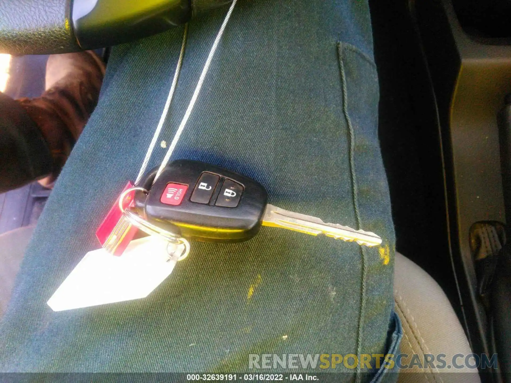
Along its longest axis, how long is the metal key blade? About 6.5 cm.
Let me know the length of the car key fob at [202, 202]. I'd say 6.7 cm.
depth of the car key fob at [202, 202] I'd estimate 24.3 cm.
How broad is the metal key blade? Approximately 0.9 cm.
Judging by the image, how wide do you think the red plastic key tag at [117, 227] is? Probably around 2.0 cm.
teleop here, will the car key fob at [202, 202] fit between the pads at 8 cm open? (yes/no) Yes.
